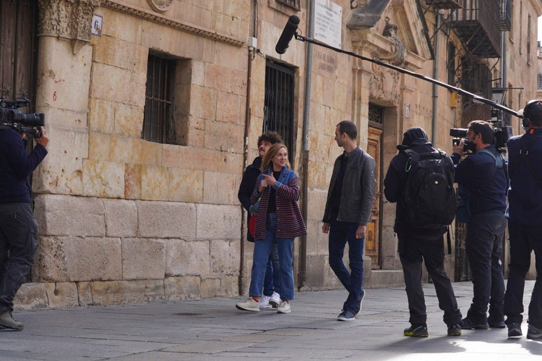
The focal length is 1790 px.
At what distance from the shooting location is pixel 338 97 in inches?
1075

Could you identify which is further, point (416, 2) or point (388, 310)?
point (416, 2)

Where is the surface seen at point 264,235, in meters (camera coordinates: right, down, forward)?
(-0.06, 0.52, 16.94)

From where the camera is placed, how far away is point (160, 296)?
19109 millimetres

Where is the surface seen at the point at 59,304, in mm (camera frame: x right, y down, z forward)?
(-1955, 1148, 16590)

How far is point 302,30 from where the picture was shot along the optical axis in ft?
82.6

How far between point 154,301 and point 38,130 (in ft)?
19.2

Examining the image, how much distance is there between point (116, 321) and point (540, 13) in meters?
51.1

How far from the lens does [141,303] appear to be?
1842cm

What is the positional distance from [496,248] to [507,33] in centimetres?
3646

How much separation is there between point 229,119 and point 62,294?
5.57 metres

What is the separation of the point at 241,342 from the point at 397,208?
2.03 meters

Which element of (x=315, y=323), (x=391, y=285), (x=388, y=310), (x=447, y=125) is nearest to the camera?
(x=315, y=323)

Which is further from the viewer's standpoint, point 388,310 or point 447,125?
point 447,125

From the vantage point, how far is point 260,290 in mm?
17067

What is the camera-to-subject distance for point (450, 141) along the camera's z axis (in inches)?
1528

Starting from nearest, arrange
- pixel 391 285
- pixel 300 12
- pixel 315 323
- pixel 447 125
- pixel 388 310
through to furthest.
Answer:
pixel 315 323, pixel 388 310, pixel 300 12, pixel 391 285, pixel 447 125

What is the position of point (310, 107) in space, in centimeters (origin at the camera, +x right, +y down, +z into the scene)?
(56, -103, 2548)

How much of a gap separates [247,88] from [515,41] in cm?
3397

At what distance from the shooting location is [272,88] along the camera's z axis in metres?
24.0

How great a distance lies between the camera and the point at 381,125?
31813 millimetres

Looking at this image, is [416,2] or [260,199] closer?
[260,199]

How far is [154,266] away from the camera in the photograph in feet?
62.3
